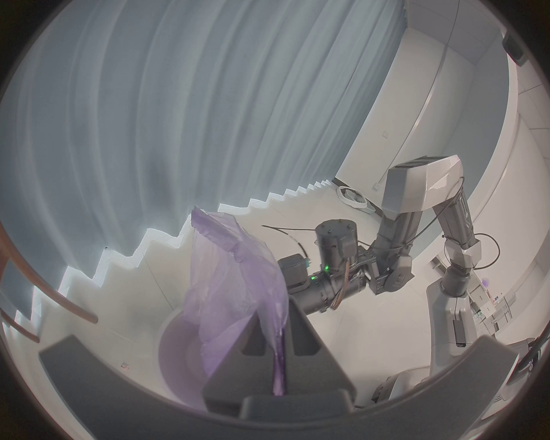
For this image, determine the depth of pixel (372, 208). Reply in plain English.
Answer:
The depth of pixel (372, 208) is 1750 millimetres.
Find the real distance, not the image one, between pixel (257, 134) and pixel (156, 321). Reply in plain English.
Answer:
Between pixel (257, 134) and pixel (156, 321), the distance is 803 millimetres.
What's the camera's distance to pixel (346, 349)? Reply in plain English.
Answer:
The distance from the camera to pixel (346, 349) comes out to 438 millimetres.
